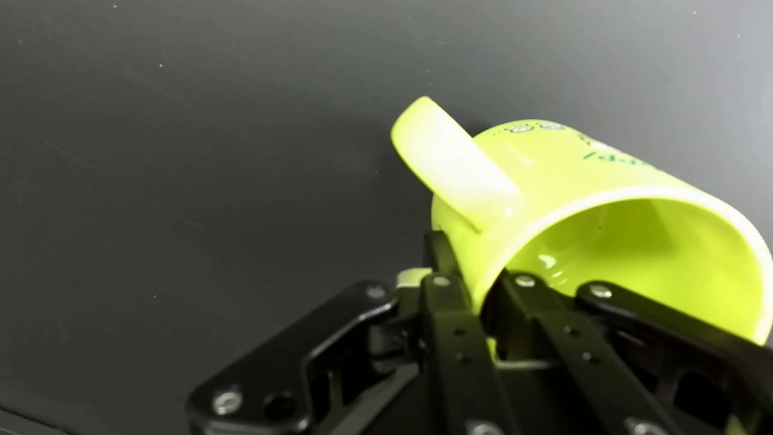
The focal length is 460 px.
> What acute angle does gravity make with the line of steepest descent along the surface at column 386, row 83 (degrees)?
90
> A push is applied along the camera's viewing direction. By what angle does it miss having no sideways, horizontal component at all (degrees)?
18
